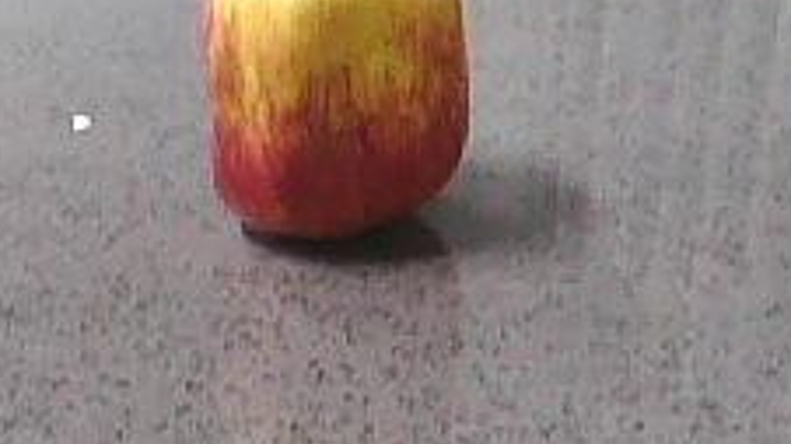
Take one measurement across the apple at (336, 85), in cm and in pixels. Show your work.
Real size ≈ 6.0 cm
Edges: (209, 97), (467, 74)
Apparent size = √((467 − 209)² + (97 − 74)²) = 259 px
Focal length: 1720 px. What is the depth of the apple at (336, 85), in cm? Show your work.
Distance from the camera = focal length × real size ÷ apparent size = 1720 × 6.0 ÷ 259 = 39.8 cm
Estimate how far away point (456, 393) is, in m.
0.35
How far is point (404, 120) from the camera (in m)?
0.40
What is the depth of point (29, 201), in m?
0.46
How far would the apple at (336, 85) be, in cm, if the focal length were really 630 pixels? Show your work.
Distance from the camera = focal length × real size ÷ apparent size = 630 × 6.0 ÷ 259 = 14.6 cm
